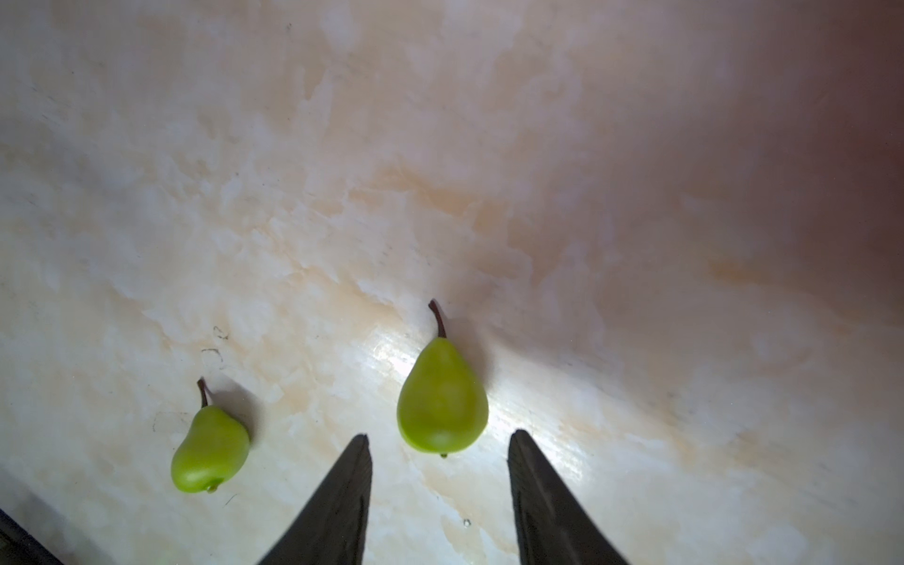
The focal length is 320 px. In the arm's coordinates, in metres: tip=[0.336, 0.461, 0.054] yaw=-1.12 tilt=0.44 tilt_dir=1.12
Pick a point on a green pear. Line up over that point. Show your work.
Green pear: at (212, 454)
Where the gripper would land: (446, 432)
Gap right in the image ≈ -0.110 m
Gap up in the image ≈ -0.033 m
Image right, in the arm's axes = (cos(yaw), sin(yaw)) = (cos(-1.12), sin(-1.12)) = (0.436, -0.900)
Image up, in the arm's axes = (-sin(yaw), cos(yaw)) = (0.900, 0.436)
Move = gap right * image right + gap up * image up = -0.110 * (0.436, -0.900) + (-0.033) * (0.900, 0.436) = (-0.078, 0.085) m
New position = tip + move = (0.336, 0.461) + (-0.078, 0.085) = (0.258, 0.546) m
Length of the move = sqrt((-0.078)^2 + 0.085^2) = 0.115 m
Already lined up (within 0.02 m)? 0.115 >= 0.02, so no
